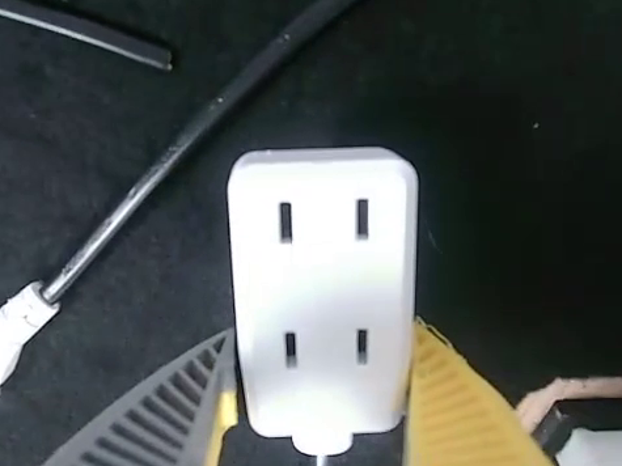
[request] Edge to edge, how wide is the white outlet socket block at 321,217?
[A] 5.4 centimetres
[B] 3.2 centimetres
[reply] B
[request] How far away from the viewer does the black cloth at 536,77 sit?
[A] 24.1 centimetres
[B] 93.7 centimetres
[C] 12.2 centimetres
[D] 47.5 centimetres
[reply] C
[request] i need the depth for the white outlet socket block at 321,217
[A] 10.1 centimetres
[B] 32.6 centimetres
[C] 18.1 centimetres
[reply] A
